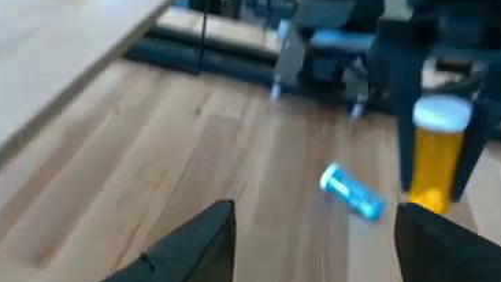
how far sideways is the yellow bottle located at x=431, y=174 from the tool tip
A rough figure will do. Answer in a sentence. For the fingers to line up with the yellow bottle located at x=431, y=174, the hand should shift 7 centimeters right.
What's the camera's distance to the yellow bottle located at x=431, y=174? A rough figure will do. Answer in a sentence. The scene depth at the yellow bottle located at x=431, y=174 is 24 centimeters.
